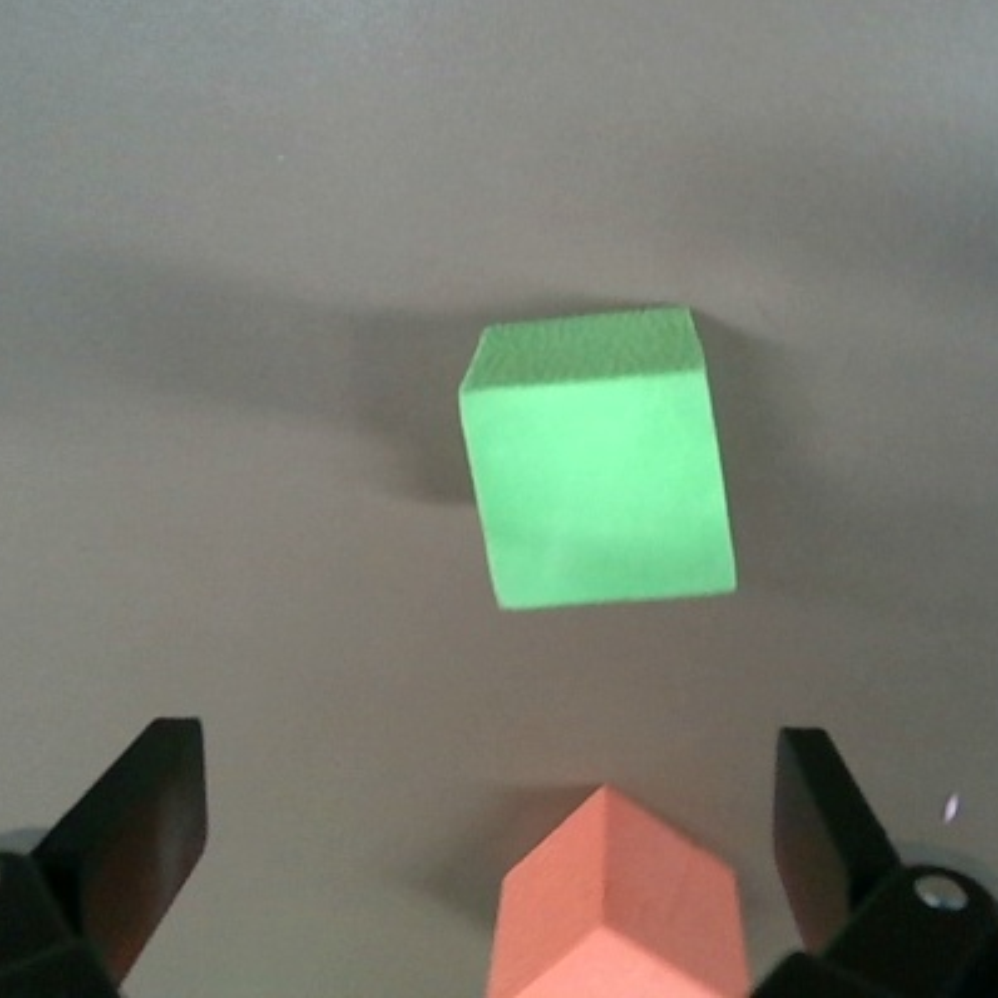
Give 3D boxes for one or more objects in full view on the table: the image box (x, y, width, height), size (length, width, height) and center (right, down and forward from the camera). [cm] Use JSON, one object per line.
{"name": "green foam block", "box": [459, 308, 278, 301], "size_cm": [6.1, 5.9, 6.1], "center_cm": [2.8, -1.5, 26.0]}

